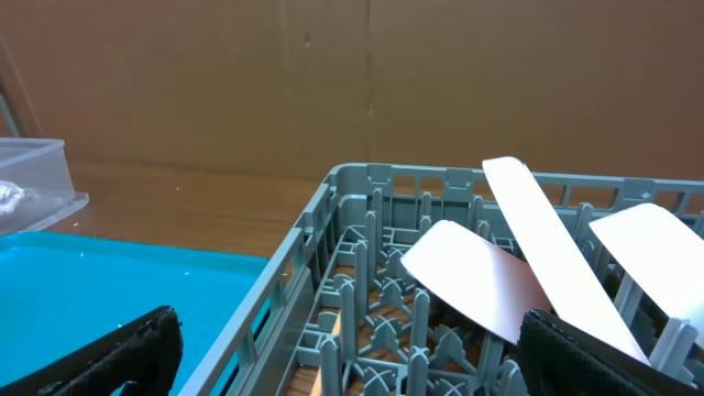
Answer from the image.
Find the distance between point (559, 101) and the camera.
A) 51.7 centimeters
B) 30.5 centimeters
A)

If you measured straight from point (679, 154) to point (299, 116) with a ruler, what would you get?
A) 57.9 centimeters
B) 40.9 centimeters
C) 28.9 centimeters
A)

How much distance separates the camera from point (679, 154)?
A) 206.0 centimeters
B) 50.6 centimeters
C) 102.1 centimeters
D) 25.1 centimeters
B)

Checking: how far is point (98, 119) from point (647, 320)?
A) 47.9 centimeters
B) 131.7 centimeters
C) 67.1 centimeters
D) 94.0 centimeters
D)

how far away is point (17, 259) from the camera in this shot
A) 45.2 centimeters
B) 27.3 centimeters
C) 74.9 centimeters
A)

